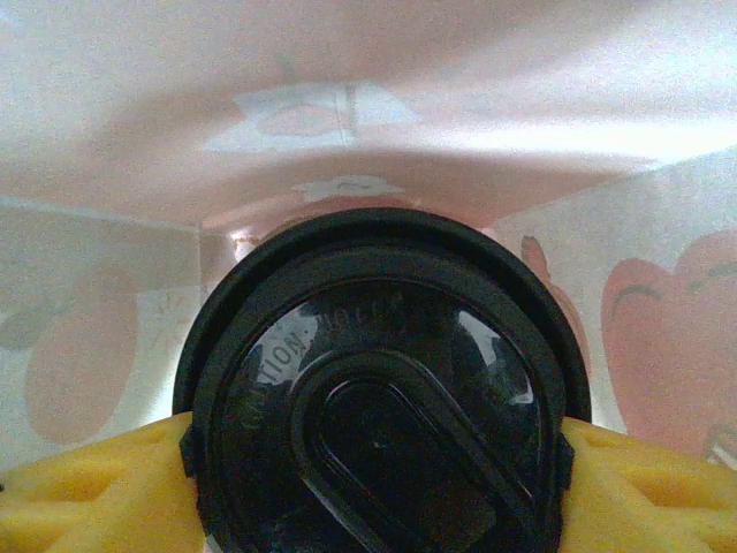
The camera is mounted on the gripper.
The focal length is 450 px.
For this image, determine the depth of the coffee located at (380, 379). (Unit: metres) 0.080
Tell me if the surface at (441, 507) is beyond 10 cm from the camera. no
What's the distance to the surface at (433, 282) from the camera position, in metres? 0.081
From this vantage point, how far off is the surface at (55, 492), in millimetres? 68
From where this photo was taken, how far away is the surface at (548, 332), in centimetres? 9.1
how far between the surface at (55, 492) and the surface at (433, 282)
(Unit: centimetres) 6.9
